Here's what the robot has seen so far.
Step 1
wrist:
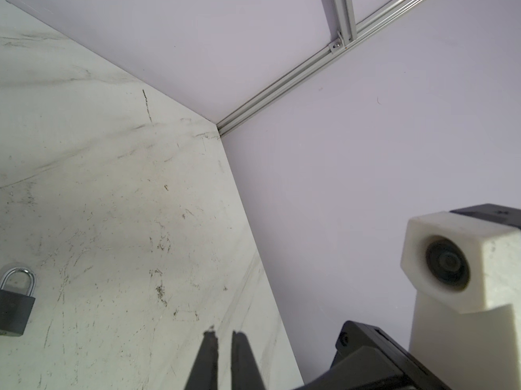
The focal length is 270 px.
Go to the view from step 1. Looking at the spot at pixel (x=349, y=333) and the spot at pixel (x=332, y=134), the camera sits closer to the spot at pixel (x=349, y=333).
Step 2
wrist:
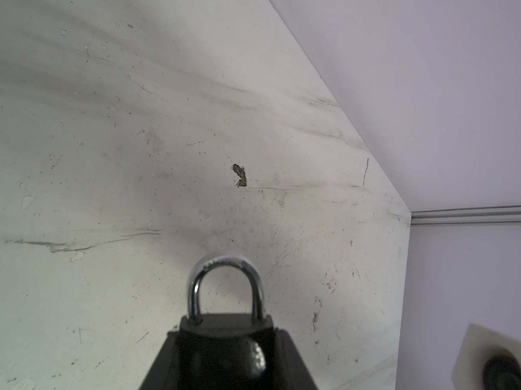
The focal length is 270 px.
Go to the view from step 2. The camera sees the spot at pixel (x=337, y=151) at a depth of 21.5 inches.
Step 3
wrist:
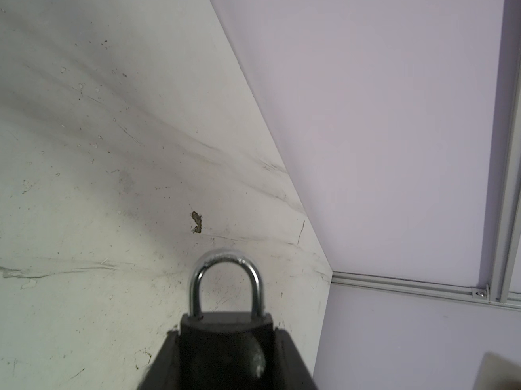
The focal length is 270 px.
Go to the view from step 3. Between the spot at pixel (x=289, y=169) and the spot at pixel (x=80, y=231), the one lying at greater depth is the spot at pixel (x=289, y=169).
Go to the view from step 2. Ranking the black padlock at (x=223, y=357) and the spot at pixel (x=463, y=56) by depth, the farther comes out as the spot at pixel (x=463, y=56).
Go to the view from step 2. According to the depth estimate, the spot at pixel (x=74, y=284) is 8.1 inches from the camera.
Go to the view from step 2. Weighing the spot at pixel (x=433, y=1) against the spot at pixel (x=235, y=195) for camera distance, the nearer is the spot at pixel (x=235, y=195).
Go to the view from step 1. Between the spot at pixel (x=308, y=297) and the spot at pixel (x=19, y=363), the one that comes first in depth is the spot at pixel (x=19, y=363).
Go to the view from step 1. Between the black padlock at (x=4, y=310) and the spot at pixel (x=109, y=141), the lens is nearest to the black padlock at (x=4, y=310).
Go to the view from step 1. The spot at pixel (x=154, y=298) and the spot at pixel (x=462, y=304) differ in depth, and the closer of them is the spot at pixel (x=462, y=304).
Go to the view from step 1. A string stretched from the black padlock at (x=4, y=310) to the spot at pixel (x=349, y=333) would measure 10.0 inches.
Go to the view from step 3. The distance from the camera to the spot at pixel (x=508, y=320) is 28.0 inches.
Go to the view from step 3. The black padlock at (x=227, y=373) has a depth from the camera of 3.2 inches.
